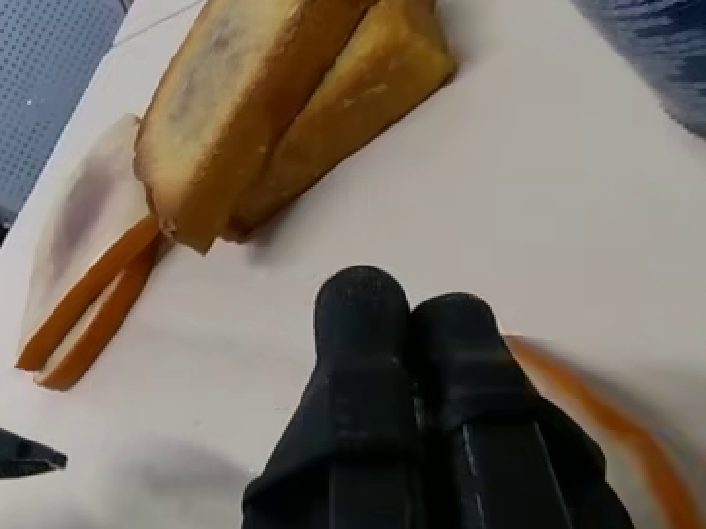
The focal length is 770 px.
Find the real distance, not the image one, between the spot at (465, 12) and the spot at (127, 203). [cm]
17.9
Give me the depth of the spot at (273, 255). [cm]
27.2
Depth of the spot at (465, 12) from the viewer, in cm?
25.0
What is the depth value of the spot at (127, 203), in cm?
34.8
Tell me the distance between the camera and the spot at (405, 405). [cm]
7.2
I want to know how far the spot at (681, 411) is from the camera. [cm]
13.4
Is it the case that the spot at (181, 387) lies farther from the camera than the spot at (533, 327)? Reply YES or NO.
YES
what is distance between the spot at (273, 255) and the spot at (405, 405)
[cm]
20.4
